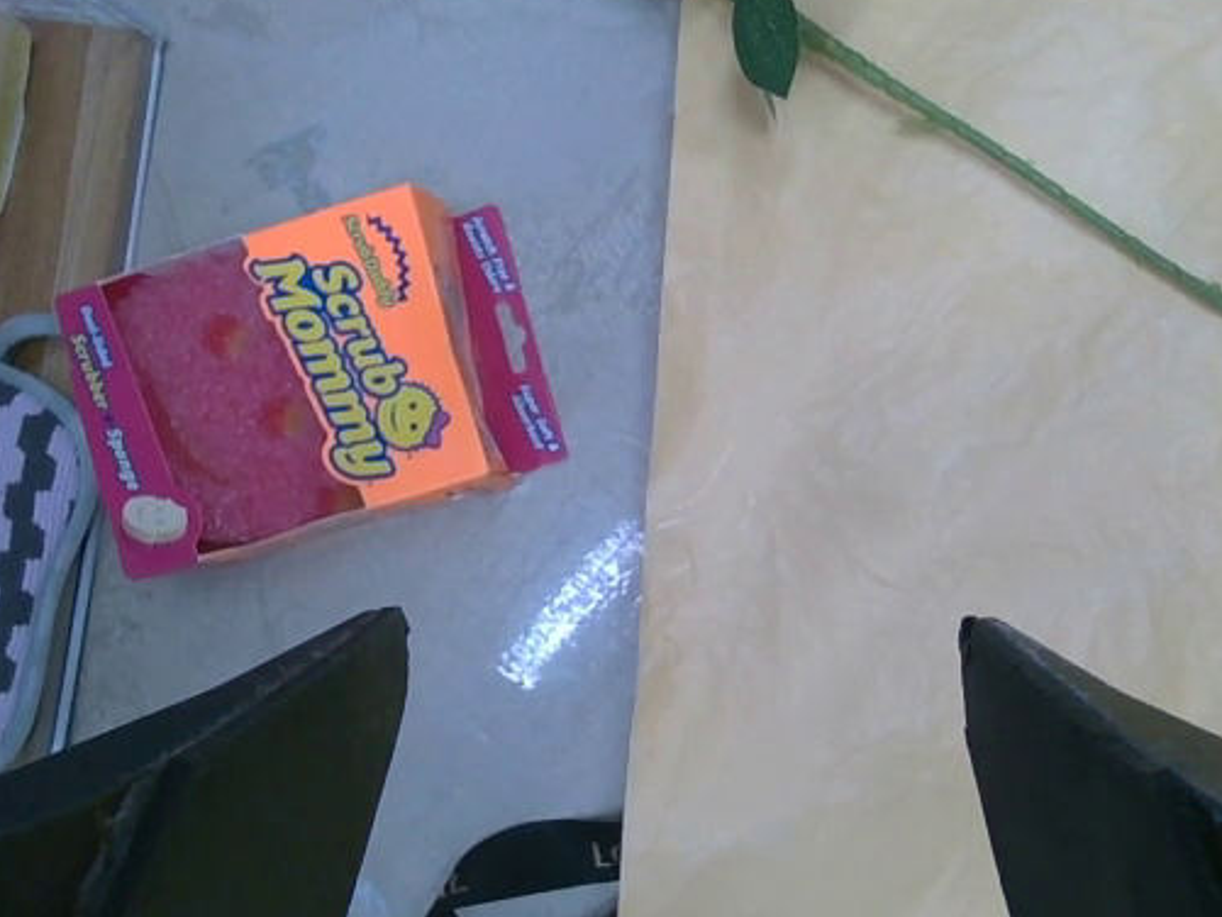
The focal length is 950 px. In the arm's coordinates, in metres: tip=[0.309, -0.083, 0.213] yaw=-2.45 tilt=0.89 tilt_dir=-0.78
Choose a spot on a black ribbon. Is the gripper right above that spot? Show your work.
Black ribbon: at (552, 854)
Going straight down, the gripper lands at: (765, 571)
Offset right in the image ≈ -0.078 m
Offset up in the image ≈ -0.105 m
Image right, in the arm's axes = (cos(yaw), sin(yaw)) = (cos(-2.45), sin(-2.45)) = (-0.770, -0.638)
Image up, in the arm's axes = (-sin(yaw), cos(yaw)) = (0.638, -0.770)
Move = offset right × image right + offset up × image up = -0.078 × (-0.770, -0.638) + (-0.105) × (0.638, -0.770) = (-0.007, 0.131) m
Target = tip + move = (0.309, -0.083) + (-0.007, 0.131) = (0.302, 0.048) m
Length of the move = √((-0.007)² + 0.131²) = 0.131 m
Lined up (within 0.02 m)? 0.131 ≥ 0.02, so no
